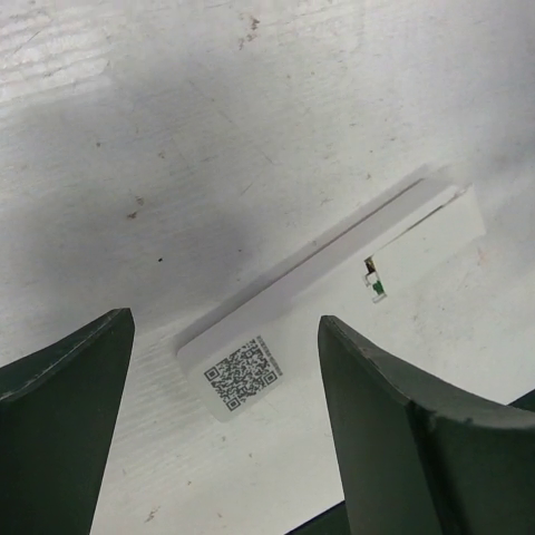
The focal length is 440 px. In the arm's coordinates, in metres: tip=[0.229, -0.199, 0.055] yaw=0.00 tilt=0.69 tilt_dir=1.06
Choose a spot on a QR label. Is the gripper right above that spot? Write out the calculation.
QR label: at (249, 370)
Going straight down, the gripper lands at: (190, 285)
Gap right in the image ≈ 0.019 m
Gap up in the image ≈ -0.034 m
Image right, in the arm's axes = (cos(yaw), sin(yaw)) = (cos(0.00), sin(0.00)) = (1.000, 0.000)
Image up, in the arm's axes = (-sin(yaw), cos(yaw)) = (0.000, 1.000)
Move = gap right · image right + gap up · image up = 0.019 · (1.000, 0.000) + (-0.034) · (0.000, 1.000) = (0.019, -0.034) m
New position = tip + move = (0.229, -0.199) + (0.019, -0.034) = (0.248, -0.233) m
Length of the move = √(0.019² + (-0.034)²) = 0.039 m
Lined up (within 0.02 m)? 0.039 ≥ 0.02, so no
